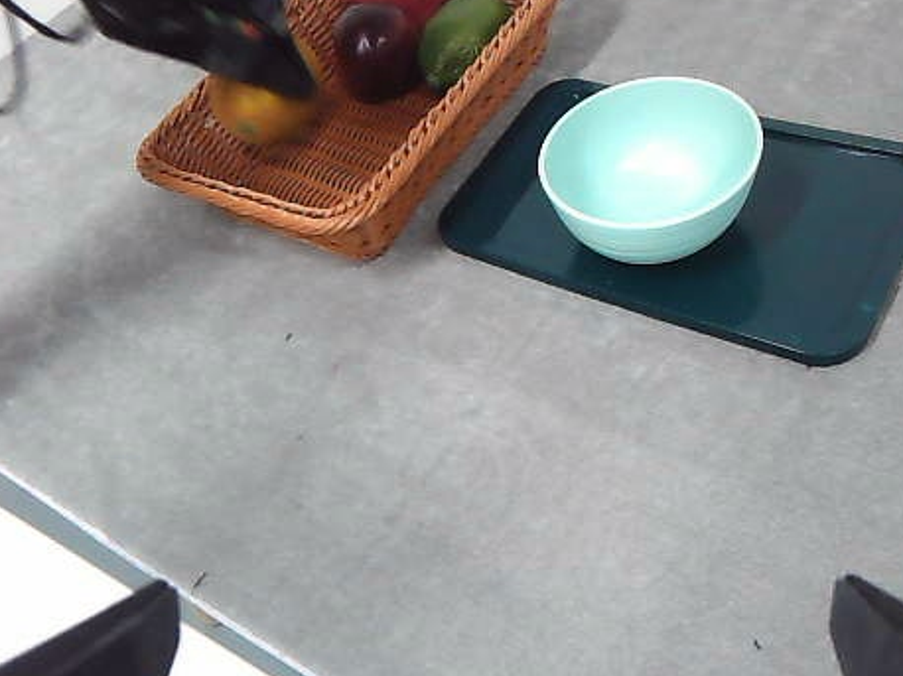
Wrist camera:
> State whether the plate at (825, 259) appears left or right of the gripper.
Right, as far as I can tell.
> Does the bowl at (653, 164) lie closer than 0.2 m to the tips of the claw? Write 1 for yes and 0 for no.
0
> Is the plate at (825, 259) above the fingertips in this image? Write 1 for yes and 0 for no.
1.
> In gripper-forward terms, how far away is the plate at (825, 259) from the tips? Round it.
Approx. 15 in.
